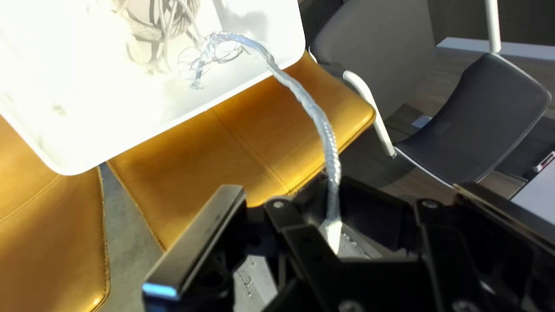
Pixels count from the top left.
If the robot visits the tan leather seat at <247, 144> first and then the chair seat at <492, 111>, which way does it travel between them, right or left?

right

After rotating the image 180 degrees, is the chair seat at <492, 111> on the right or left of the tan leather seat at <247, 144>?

left

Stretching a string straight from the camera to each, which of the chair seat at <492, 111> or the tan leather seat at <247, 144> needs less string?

the tan leather seat

